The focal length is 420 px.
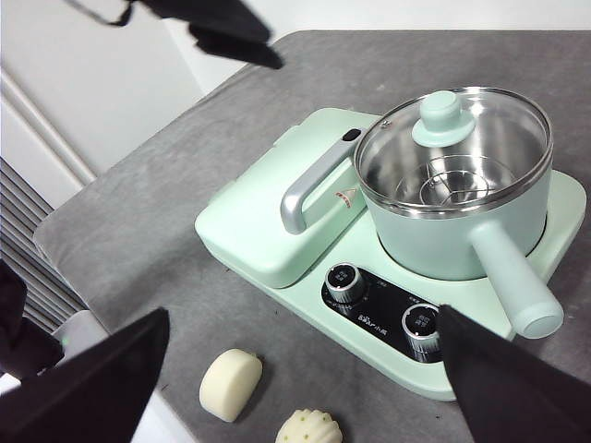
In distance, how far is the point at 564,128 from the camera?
20.28 inches

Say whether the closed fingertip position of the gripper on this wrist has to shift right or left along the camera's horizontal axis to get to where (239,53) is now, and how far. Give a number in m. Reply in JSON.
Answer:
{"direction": "left", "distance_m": 0.048}

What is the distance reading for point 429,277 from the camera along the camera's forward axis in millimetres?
373

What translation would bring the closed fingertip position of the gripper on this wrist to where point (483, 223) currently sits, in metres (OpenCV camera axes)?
(0.132, -0.027, 0.184)

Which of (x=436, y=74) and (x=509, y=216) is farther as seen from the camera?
(x=436, y=74)

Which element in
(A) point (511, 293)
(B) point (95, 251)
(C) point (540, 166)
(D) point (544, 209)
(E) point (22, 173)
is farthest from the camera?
(E) point (22, 173)

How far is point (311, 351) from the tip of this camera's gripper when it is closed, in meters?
0.32

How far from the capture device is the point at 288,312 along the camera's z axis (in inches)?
18.38

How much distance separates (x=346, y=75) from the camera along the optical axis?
0.81 meters

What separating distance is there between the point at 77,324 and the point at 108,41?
1103 millimetres

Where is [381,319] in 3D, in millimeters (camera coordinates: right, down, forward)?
(68, 86, 357)

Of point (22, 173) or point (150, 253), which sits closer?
point (150, 253)

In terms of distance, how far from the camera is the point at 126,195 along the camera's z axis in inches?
30.50

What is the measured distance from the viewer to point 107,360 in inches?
3.56

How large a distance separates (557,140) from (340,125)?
0.860ft

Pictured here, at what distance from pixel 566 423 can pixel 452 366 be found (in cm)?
4.1

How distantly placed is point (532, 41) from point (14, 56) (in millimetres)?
1334

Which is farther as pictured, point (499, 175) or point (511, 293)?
point (499, 175)

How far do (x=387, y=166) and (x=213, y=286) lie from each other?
0.28 meters

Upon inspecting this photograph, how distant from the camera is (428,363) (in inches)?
12.62

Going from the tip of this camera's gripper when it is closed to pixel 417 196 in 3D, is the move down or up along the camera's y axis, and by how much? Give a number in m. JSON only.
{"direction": "up", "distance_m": 0.051}

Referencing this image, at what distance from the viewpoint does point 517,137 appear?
0.35 metres

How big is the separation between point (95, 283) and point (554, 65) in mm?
744

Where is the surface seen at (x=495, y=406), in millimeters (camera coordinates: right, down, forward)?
(42, 41, 92)

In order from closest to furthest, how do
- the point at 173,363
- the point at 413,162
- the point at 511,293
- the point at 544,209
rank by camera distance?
the point at 511,293 < the point at 544,209 < the point at 413,162 < the point at 173,363

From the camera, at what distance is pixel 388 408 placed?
361 mm

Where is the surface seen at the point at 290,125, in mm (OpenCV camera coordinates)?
(-22, -169, 747)
